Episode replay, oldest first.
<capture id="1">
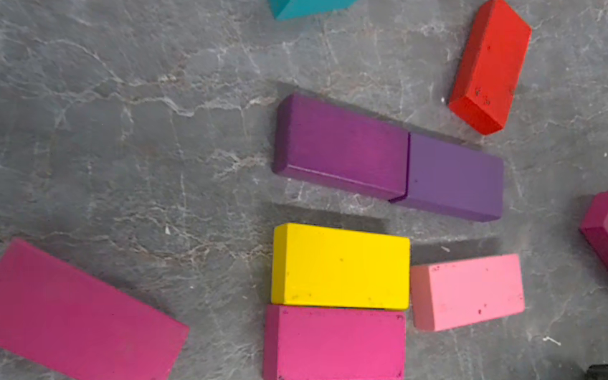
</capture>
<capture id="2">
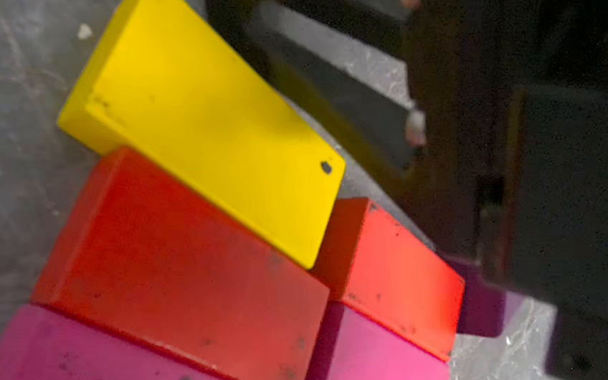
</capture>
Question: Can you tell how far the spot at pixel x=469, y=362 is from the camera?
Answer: 19.7 centimetres

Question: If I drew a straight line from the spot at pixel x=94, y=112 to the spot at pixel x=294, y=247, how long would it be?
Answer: 5.0 centimetres

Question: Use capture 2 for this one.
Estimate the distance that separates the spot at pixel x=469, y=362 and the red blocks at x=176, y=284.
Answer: 15.2 centimetres

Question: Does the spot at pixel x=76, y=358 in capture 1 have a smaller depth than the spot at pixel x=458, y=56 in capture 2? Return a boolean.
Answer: False

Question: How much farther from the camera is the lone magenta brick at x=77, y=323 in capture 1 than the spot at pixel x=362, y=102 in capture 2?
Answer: 4.5 centimetres

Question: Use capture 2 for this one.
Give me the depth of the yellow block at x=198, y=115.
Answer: 9.9 centimetres

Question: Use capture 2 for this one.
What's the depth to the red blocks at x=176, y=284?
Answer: 9.1 centimetres

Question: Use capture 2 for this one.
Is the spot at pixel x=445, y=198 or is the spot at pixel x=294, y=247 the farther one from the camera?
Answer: The spot at pixel x=294, y=247

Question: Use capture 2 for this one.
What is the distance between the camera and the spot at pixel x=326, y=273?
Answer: 13.1 centimetres

